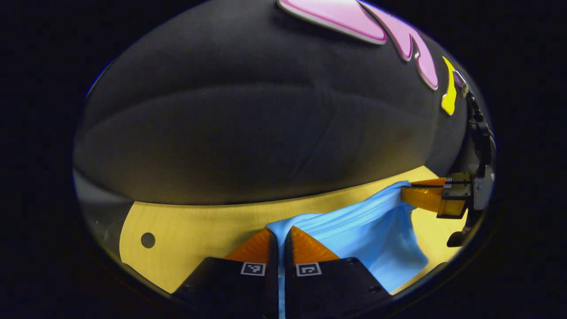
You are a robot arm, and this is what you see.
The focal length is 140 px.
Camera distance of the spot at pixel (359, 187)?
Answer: about 0.331m
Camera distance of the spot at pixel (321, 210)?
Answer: about 0.279m
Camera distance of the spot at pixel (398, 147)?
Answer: about 0.210m
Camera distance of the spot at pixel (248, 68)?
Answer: about 0.082m
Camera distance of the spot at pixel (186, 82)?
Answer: about 0.075m
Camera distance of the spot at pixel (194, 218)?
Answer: about 0.243m
